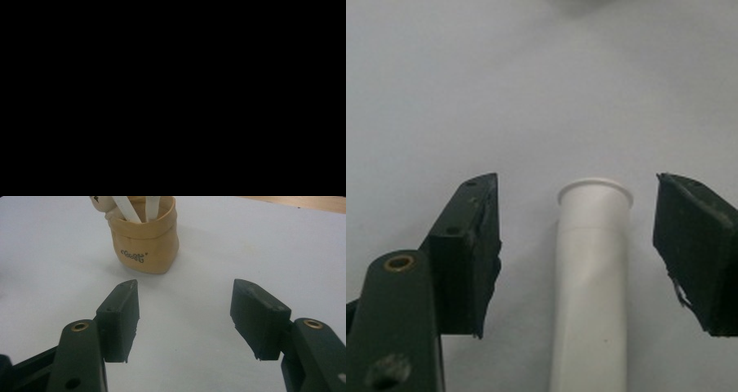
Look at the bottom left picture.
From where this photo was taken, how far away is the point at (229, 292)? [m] about 0.211 m
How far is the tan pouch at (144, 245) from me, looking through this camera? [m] about 0.192 m
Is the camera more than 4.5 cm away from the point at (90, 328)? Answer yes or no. yes
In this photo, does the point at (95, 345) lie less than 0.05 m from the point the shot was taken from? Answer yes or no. no
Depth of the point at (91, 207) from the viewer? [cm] about 35.2 cm
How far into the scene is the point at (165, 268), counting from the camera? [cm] about 22.6 cm
